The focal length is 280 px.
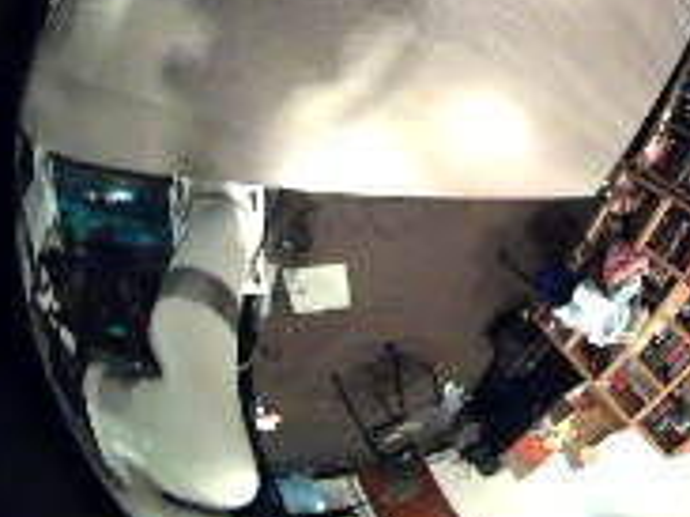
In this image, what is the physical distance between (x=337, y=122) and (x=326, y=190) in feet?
0.233

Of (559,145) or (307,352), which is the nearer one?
(559,145)

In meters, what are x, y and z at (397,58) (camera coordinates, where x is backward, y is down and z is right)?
(-0.224, -0.176, 0.029)

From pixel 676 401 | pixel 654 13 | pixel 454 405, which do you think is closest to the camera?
pixel 654 13

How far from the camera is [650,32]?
144 mm

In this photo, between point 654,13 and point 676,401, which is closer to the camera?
point 654,13

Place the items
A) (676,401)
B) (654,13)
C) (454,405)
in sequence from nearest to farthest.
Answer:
(654,13) < (676,401) < (454,405)

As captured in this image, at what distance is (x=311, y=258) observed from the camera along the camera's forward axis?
1.431 meters

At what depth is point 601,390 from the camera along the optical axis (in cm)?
141.4

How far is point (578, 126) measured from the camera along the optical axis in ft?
0.852

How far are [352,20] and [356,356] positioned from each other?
6.374ft

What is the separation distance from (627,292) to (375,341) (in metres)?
1.493

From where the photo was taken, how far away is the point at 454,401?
98.95 inches

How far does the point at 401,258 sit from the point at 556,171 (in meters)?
1.179

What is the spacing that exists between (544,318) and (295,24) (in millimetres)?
2488

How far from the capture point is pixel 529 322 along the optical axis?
71.94 inches

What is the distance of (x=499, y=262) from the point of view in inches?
62.18

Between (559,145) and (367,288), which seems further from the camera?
(367,288)

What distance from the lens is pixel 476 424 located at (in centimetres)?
236.4

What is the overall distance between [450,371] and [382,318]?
41.84 inches

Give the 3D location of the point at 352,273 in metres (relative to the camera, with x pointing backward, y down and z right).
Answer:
(-1.512, 0.073, 0.036)

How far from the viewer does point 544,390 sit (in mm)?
1849

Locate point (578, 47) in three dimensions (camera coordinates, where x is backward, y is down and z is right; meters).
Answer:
(-0.189, -0.250, 0.240)
